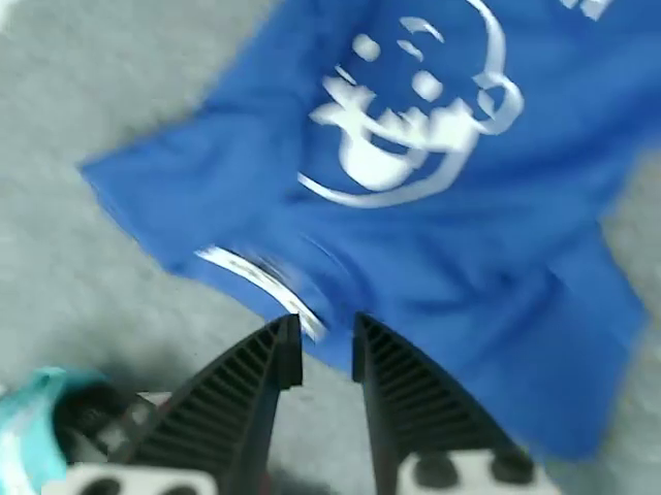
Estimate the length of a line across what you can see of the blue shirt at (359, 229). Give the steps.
True size ≈ 26.8 cm
Edges: (124, 229), (601, 229)
Apparent size = 601 - 124 = 477 px
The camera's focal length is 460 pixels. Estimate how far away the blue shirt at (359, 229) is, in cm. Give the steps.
Depth = focal length · true size / apparent size = 460 · 26.8 / 477 = 25.8 cm
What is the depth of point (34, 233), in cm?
32.1
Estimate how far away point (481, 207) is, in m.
0.26
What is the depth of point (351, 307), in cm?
27.0
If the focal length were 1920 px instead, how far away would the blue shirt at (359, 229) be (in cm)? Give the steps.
Depth = focal length · true size / apparent size = 1920 · 26.8 / 477 = 107.9 cm
